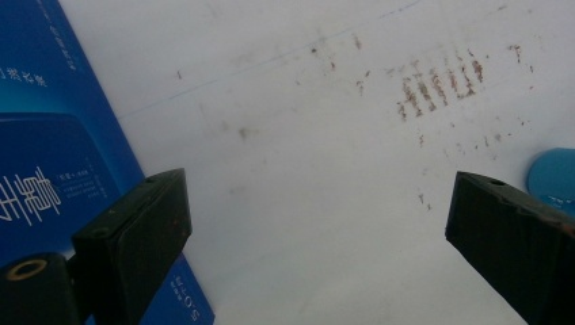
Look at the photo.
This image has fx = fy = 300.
Depth-wise, of the surface at (484, 289) and the surface at (300, 114), the nearer is the surface at (300, 114).
The bottle seen at (552, 179) is at a depth of 215 millimetres.
Along the camera's viewing axis, the surface at (358, 114) is 219 millimetres out.
The surface at (304, 44) appears at a camera distance of 209 millimetres.
The camera sees the surface at (342, 243) at a depth of 232 millimetres.
Along the camera's viewing axis, the surface at (423, 180) is 234 millimetres out.
